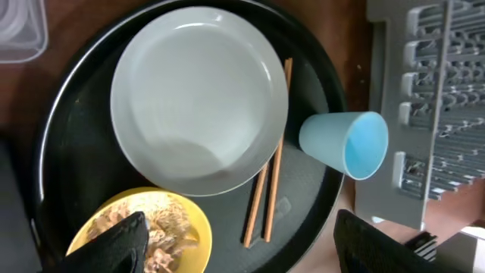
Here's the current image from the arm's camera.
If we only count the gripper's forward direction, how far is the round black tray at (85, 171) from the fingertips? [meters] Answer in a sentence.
Only counting the approach direction, the round black tray at (85, 171) is forward of the fingertip plane by 0.114 meters.

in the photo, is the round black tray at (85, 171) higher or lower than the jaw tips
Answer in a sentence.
In the photo, the round black tray at (85, 171) appears higher than the jaw tips.

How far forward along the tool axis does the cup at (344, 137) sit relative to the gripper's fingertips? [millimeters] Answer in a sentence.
Looking down the gripper's axis, the fingertips are behind the cup at (344, 137) by 160 millimeters.

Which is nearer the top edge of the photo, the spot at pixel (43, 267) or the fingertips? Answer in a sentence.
The fingertips are nearer the top of the photo than the spot at pixel (43, 267).

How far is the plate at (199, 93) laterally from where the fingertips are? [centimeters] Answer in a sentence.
The side-to-side move that centers the gripper on the plate at (199, 93) is 4.5 centimeters left.

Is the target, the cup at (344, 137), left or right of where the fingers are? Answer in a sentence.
From the hand's current position, the cup at (344, 137) is to the right.

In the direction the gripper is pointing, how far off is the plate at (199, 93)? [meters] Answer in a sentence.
Depth-wise, along the approach, the plate at (199, 93) lies in front of the fingers by 0.182 meters.

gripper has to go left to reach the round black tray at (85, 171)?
Yes.

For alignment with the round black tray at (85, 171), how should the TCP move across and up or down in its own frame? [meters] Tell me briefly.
Go 0.142 meters left and 0.053 meters down.

